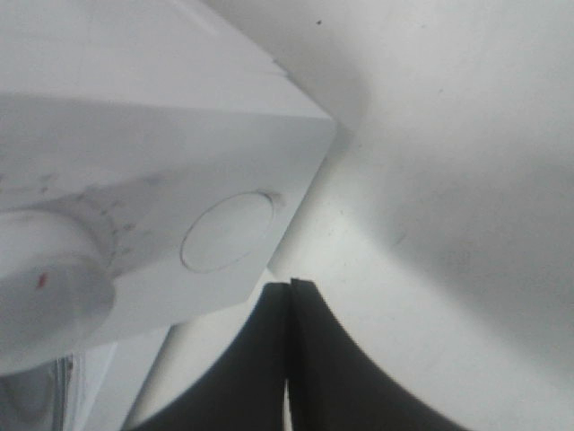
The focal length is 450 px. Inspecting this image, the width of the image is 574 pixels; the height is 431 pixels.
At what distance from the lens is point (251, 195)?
0.141 meters

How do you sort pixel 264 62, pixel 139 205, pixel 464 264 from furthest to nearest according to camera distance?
pixel 264 62 > pixel 464 264 > pixel 139 205

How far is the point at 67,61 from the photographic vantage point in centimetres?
9.7

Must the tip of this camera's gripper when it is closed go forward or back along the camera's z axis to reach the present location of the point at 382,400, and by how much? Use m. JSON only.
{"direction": "back", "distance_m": 0.054}

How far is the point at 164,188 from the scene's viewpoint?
0.383ft

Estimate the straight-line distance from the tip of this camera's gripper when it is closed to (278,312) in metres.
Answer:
0.025

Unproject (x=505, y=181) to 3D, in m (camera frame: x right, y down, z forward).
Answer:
(0.062, -0.005, 0.128)

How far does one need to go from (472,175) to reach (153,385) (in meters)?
0.245

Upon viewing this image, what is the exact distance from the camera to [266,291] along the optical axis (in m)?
0.108

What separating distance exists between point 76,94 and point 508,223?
115 mm

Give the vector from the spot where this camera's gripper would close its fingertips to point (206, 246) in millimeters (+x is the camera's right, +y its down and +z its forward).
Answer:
(-26, -16, 24)

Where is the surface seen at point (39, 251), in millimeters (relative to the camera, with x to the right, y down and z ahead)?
(-49, 11, 90)

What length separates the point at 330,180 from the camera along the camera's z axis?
0.573 ft

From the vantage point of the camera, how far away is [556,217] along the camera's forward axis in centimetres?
11.9

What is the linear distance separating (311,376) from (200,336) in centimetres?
18.6

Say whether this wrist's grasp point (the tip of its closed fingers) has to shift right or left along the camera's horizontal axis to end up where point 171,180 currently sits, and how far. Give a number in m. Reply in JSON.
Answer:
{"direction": "left", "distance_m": 0.030}

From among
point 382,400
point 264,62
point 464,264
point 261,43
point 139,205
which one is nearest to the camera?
point 382,400

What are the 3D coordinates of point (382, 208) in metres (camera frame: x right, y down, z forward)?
(0.034, 0.004, 0.158)

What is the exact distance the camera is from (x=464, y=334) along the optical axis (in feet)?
0.458

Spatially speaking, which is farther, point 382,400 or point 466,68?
point 466,68

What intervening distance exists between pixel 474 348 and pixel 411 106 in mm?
78

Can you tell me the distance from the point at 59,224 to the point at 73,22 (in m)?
0.054

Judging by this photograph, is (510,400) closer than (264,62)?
Yes

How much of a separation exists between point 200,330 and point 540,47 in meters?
0.204

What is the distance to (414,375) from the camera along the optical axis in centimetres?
15.3

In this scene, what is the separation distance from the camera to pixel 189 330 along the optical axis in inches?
10.00
